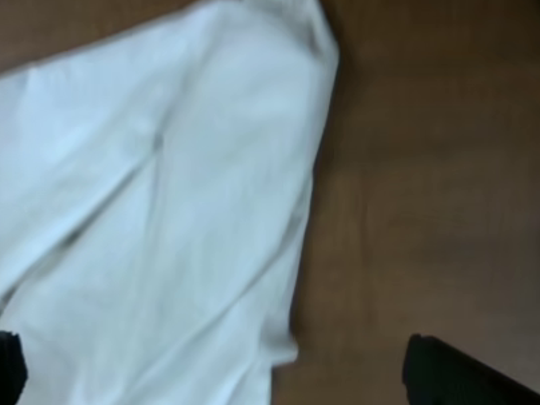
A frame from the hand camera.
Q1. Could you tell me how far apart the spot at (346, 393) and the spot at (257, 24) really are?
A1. 222 millimetres

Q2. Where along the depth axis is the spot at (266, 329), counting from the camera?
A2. 260 millimetres

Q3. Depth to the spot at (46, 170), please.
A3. 260 millimetres

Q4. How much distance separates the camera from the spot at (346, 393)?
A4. 260 millimetres

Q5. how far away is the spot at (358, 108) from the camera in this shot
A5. 255 millimetres

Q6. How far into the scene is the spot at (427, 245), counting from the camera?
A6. 256 millimetres

